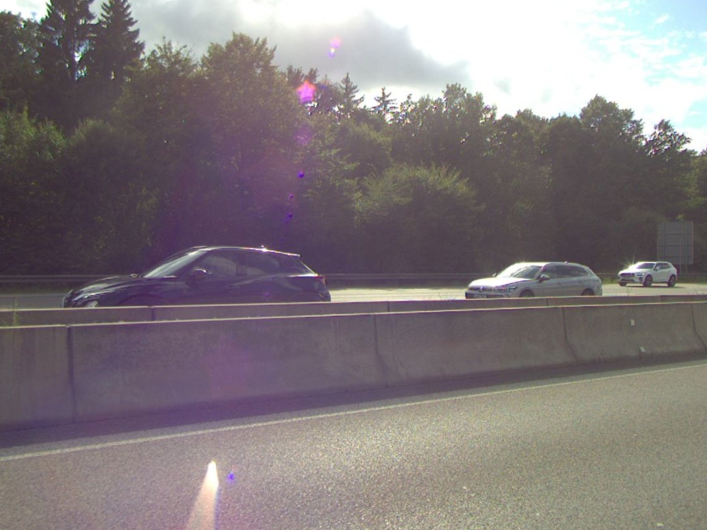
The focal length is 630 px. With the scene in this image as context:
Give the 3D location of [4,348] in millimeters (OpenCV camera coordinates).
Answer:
(-2998, 691, 5104)

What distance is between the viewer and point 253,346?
6.53 meters

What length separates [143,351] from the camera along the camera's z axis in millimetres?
5902

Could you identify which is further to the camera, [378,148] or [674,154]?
[674,154]

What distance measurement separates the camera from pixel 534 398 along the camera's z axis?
6883 mm

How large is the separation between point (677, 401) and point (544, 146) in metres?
76.5

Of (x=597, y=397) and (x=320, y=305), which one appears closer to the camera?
(x=597, y=397)

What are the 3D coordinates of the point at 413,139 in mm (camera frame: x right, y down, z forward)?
(6181, -12832, 68035)

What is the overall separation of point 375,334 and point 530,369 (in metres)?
2.34

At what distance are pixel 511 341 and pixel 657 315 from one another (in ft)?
12.1

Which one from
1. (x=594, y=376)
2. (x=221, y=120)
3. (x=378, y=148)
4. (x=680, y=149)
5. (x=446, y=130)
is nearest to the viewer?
(x=594, y=376)

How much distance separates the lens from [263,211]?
3847 cm

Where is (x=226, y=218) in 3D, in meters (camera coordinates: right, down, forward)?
(-7.65, -2.68, 37.07)

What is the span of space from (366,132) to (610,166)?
104 feet

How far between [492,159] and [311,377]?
205 feet

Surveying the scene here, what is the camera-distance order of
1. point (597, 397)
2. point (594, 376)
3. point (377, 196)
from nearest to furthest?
1. point (597, 397)
2. point (594, 376)
3. point (377, 196)

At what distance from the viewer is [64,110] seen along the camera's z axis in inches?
2237

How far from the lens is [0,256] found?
29536 mm

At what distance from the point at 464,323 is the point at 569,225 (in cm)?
6927

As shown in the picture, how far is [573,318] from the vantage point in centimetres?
982

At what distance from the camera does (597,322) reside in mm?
10203

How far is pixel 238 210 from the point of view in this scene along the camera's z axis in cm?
3684

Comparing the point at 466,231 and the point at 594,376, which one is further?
the point at 466,231
